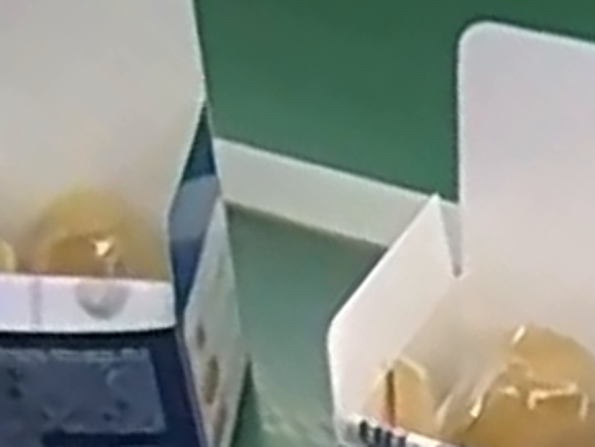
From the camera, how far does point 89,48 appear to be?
1.860 ft

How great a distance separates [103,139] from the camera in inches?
22.90

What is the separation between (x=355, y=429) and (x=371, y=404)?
0.023m

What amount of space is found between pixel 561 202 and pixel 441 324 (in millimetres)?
57

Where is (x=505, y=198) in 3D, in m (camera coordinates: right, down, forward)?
(0.063, -0.008, 0.463)

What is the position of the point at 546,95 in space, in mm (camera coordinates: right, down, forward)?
(72, -37, 439)

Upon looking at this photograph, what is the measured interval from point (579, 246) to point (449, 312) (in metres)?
0.050

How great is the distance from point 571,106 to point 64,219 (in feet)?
0.638

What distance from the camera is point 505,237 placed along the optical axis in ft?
1.540

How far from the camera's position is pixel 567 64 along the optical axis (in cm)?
42.7

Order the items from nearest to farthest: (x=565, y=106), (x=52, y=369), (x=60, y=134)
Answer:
(x=565, y=106) → (x=52, y=369) → (x=60, y=134)

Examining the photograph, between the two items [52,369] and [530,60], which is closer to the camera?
[530,60]

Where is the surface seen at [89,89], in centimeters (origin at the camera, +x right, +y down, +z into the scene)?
(-7.5, -4.8, 57.1)

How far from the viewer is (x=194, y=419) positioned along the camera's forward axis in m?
0.511

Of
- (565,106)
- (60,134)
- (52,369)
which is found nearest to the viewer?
(565,106)

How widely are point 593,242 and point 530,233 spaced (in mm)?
23

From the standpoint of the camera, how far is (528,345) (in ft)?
1.496

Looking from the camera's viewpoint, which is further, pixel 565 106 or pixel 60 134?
pixel 60 134

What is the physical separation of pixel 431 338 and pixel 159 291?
0.309 ft

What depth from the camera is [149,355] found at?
48.8 centimetres

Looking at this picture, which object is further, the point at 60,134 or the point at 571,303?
the point at 60,134

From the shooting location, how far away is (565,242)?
0.451m

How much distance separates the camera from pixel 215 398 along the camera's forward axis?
534 mm
